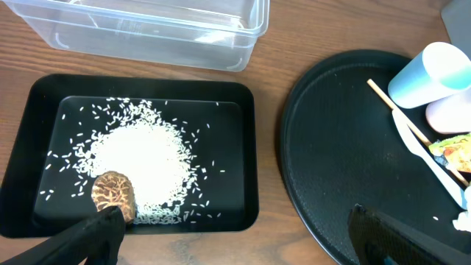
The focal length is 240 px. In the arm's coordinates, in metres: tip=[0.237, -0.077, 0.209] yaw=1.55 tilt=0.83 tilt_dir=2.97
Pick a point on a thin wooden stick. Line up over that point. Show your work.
Thin wooden stick: pixel (378, 90)
Going straight down, the gripper lands at: (208, 220)
Offset right in the image ~ 0.267 m
Offset up in the image ~ 0.201 m
Image right, in the arm's axes = (cos(yaw), sin(yaw)) = (cos(1.55), sin(1.55)) = (0.021, 1.000)
Image up, in the arm's axes = (-sin(yaw), cos(yaw)) = (-1.000, 0.021)
Move = offset right * image right + offset up * image up = 0.267 * (0.021, 1.000) + 0.201 * (-1.000, 0.021) = (-0.195, 0.271) m
New position = tip + move = (0.237, -0.077) + (-0.195, 0.271) = (0.042, 0.194) m
Distance to move = sqrt((-0.195)**2 + 0.271**2) = 0.334 m
Lined up to begin with (within 0.02 m)? 0.334 >= 0.02, so no
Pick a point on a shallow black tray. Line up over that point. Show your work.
Shallow black tray: pixel (349, 164)
Going straight down, the gripper lands at: (208, 220)
Offset right in the image ~ 0.197 m
Offset up in the image ~ 0.077 m
Image right, in the arm's axes = (cos(yaw), sin(yaw)) = (cos(1.55), sin(1.55)) = (0.021, 1.000)
Image up, in the arm's axes = (-sin(yaw), cos(yaw)) = (-1.000, 0.021)
Move = offset right * image right + offset up * image up = 0.197 * (0.021, 1.000) + 0.077 * (-1.000, 0.021) = (-0.073, 0.199) m
New position = tip + move = (0.237, -0.077) + (-0.073, 0.199) = (0.164, 0.122) m
Distance to move = sqrt((-0.073)**2 + 0.199**2) = 0.212 m
Lined up to begin with (within 0.02 m)? 0.212 >= 0.02, so no
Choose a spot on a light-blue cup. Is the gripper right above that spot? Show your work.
Light-blue cup: pixel (425, 82)
Going straight down, the gripper lands at: (208, 220)
Offset right in the image ~ 0.280 m
Offset up in the image ~ 0.177 m
Image right, in the arm's axes = (cos(yaw), sin(yaw)) = (cos(1.55), sin(1.55)) = (0.021, 1.000)
Image up, in the arm's axes = (-sin(yaw), cos(yaw)) = (-1.000, 0.021)
Move = offset right * image right + offset up * image up = 0.280 * (0.021, 1.000) + 0.177 * (-1.000, 0.021) = (-0.171, 0.284) m
New position = tip + move = (0.237, -0.077) + (-0.171, 0.284) = (0.066, 0.207) m
Distance to move = sqrt((-0.171)**2 + 0.284**2) = 0.332 m
Lined up (within 0.02 m)? 0.332 >= 0.02, so no
